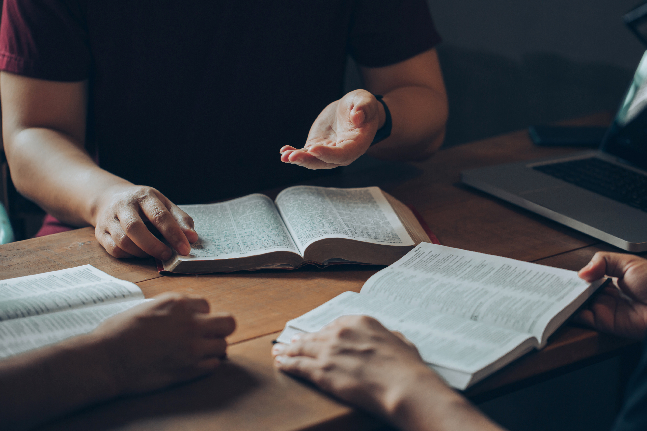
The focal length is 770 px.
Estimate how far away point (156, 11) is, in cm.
100.9
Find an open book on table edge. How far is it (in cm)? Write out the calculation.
Location: (435, 315)
Edges: (290, 320), (569, 318)
Apparent span = sqrt((569 - 290)^2 + (320 - 318)^2) = 279 px
True span ≈ 23.8 cm
Depth = focal length * true span / apparent span = 770 * 23.8 / 279 = 65.7 cm
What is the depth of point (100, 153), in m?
1.059
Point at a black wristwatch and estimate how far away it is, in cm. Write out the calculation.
Location: (387, 125)
Edges: (382, 96), (382, 140)
Apparent span = 140 - 96 = 44 px
True span ≈ 5.5 cm
Depth = focal length * true span / apparent span = 770 * 5.5 / 44 = 96.2 cm
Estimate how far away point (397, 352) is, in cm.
58.9
